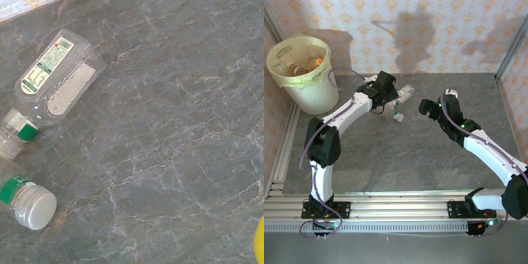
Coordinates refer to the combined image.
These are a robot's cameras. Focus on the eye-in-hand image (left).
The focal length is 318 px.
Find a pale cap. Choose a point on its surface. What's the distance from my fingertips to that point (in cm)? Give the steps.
Where the fingertips would meet: at (97, 229), depth: about 9.3 cm
Pale cap: at (36, 207), depth: about 29.9 cm
Ahead = object depth - fingertip depth = 29.9 - 9.3 = 20.6 cm
Right of the fingertips: about -5.7 cm
Down from the fingertips: about 5.7 cm
Straight-line distance = sqrt(ahead^2 + right^2 + down^2) = sqrt(20.6^2 + (-5.7)^2 + 5.7^2) = 22.1 cm
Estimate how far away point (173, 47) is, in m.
0.377
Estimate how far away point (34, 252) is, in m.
0.325
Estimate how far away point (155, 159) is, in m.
0.321
